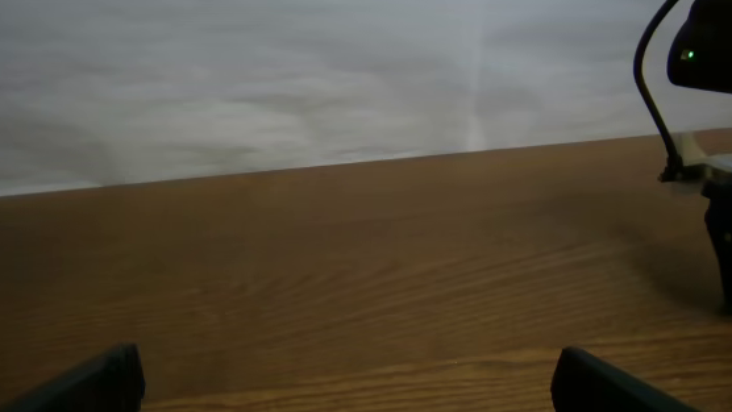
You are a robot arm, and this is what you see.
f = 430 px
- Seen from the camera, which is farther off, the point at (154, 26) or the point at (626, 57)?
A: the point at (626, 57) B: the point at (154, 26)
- A
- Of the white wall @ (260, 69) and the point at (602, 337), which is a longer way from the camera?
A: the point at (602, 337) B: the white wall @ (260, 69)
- B
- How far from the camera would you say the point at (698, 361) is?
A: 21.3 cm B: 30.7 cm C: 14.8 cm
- B
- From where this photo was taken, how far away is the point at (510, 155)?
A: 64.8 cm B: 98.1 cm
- A
